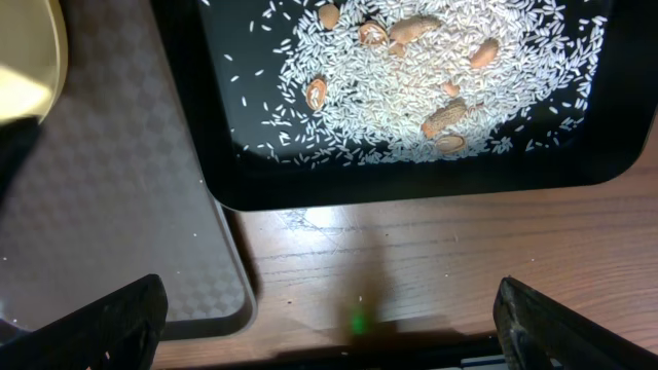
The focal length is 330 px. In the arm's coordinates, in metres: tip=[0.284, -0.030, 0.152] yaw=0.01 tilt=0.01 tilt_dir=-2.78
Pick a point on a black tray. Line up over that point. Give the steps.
Black tray: pixel (254, 184)
Spot straight below the gripper: (330, 137)
Offset right in the picture ≈ -0.057 m
Offset up in the picture ≈ -0.036 m
Picture right, in the arm's axes = (cos(yaw), sin(yaw)) = (cos(0.01), sin(0.01)) = (1.000, 0.010)
Picture up, in the arm's axes = (-sin(yaw), cos(yaw)) = (-0.010, 1.000)
Move = offset right × picture right + offset up × picture up = -0.057 × (1.000, 0.010) + (-0.036) × (-0.010, 1.000) = (-0.057, -0.037) m
Goal = tip + move = (0.284, -0.030) + (-0.057, -0.037) = (0.227, -0.067) m
Distance to move = √((-0.057)² + (-0.037)²) = 0.068 m
Lined up before the move (within 0.02 m)? 0.068 ≥ 0.02, so no
